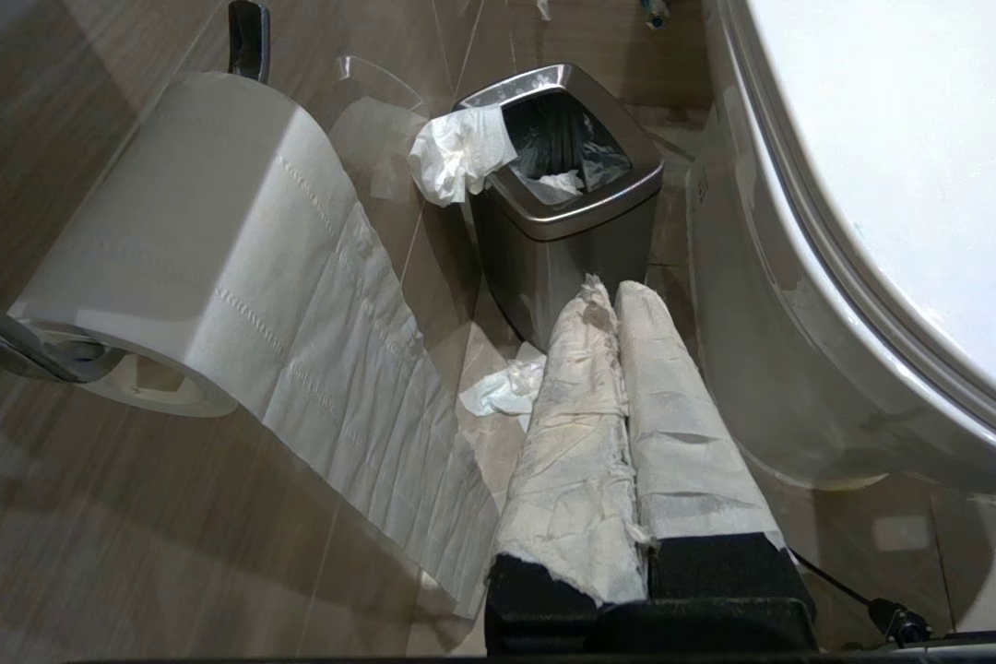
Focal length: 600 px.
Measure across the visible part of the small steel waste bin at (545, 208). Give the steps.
Actual span: about 21.8 cm
Opposite edges: (474, 223), (660, 184)
Span in pixels = sqrt((660 - 474)^2 + (223 - 184)^2) = 190 px
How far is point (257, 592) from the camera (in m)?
0.371
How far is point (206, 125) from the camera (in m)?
0.186
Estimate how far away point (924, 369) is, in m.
0.344
